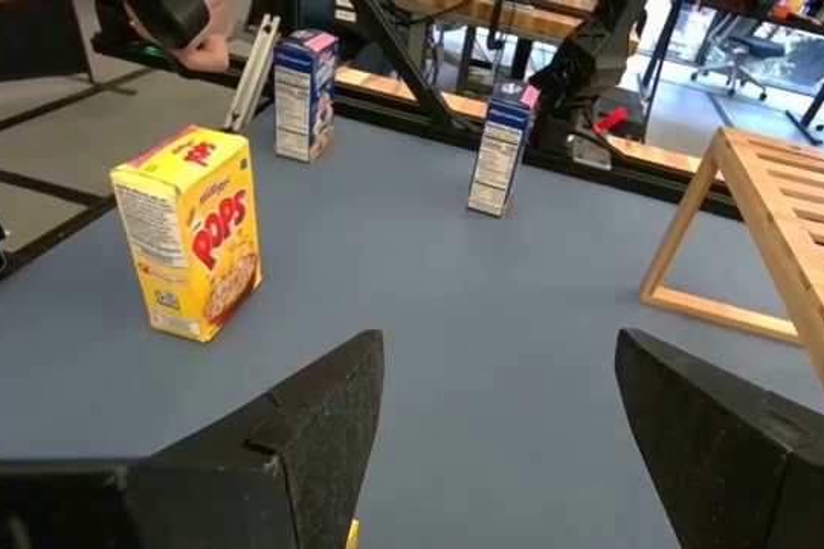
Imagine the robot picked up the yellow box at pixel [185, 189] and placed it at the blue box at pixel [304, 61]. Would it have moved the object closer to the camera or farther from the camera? Farther.
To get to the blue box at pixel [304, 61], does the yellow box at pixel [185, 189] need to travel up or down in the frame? Up.
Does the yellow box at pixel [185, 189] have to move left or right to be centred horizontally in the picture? Right.
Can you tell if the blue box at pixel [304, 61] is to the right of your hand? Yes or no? No.
